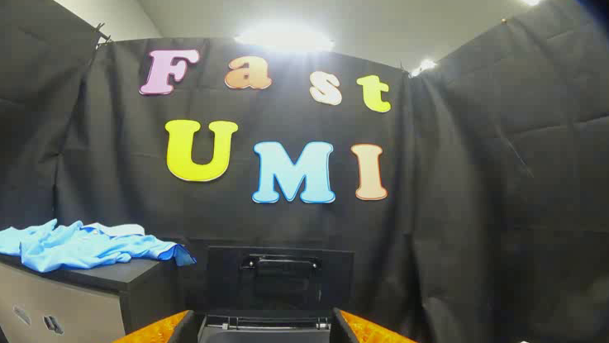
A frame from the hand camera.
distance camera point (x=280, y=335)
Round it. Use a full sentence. Point (x=280, y=335) is at a depth of 20 inches.
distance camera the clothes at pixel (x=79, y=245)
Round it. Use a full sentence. The clothes at pixel (x=79, y=245) is at a depth of 13 inches.
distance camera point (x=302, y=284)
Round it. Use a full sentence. Point (x=302, y=284) is at a depth of 24 inches.
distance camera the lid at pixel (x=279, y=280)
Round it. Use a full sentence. The lid at pixel (x=279, y=280) is at a depth of 24 inches.
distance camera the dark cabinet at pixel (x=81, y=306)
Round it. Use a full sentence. The dark cabinet at pixel (x=81, y=306) is at a depth of 9 inches.
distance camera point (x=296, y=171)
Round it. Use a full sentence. Point (x=296, y=171) is at a depth of 48 inches.
